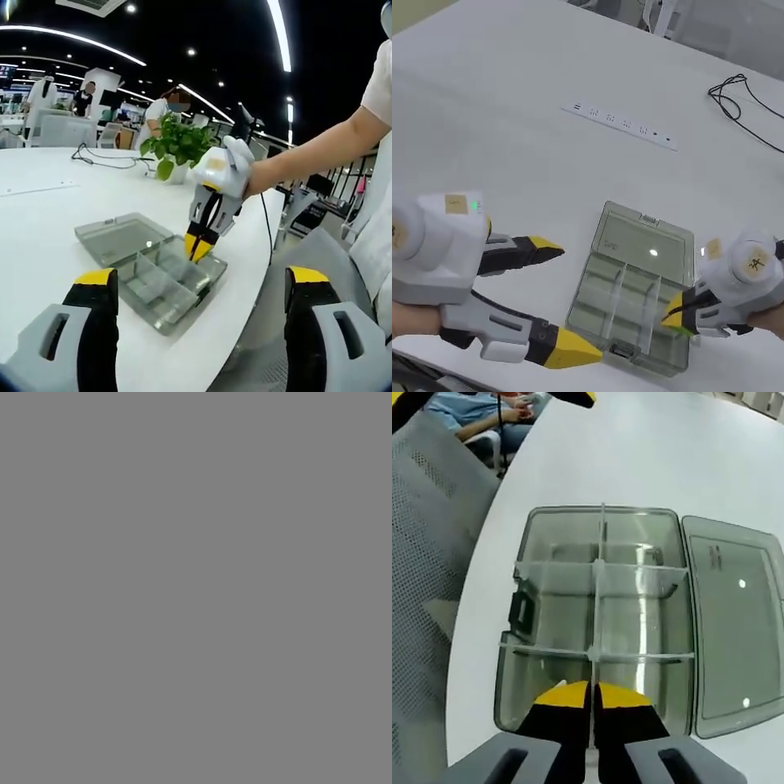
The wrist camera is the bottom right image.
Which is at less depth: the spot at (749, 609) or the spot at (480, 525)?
the spot at (749, 609)

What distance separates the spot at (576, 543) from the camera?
19.5 cm

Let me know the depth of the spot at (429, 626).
18.3 cm

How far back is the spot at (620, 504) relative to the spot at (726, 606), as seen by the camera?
7.6 cm

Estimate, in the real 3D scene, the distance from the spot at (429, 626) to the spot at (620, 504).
24.0 cm

